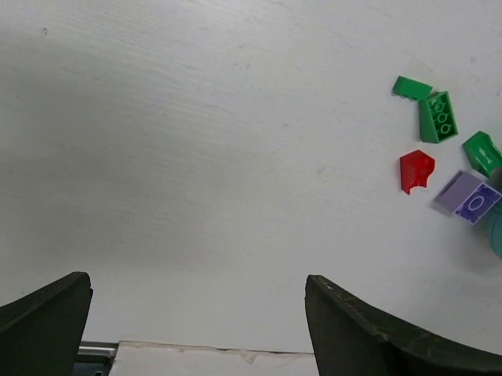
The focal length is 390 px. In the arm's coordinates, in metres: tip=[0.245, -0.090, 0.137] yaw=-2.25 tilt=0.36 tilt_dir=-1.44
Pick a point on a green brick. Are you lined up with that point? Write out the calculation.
Green brick: pixel (438, 124)
Spot straight below the gripper: (152, 152)
Gap right in the picture ≈ 0.201 m
Gap up in the picture ≈ 0.006 m
Picture right, in the arm's axes = (cos(yaw), sin(yaw)) = (cos(-2.25), sin(-2.25)) = (-0.628, -0.778)
Picture up, in the arm's axes = (-sin(yaw), cos(yaw)) = (0.778, -0.628)
Move = gap right × picture right + gap up × picture up = 0.201 × (-0.628, -0.778) + 0.006 × (0.778, -0.628) = (-0.122, -0.160) m
New position = tip + move = (0.245, -0.090) + (-0.122, -0.160) = (0.123, -0.250) m
Length of the move = √((-0.122)² + (-0.160)²) = 0.201 m
Lined up (within 0.02 m)? 0.201 ≥ 0.02, so no
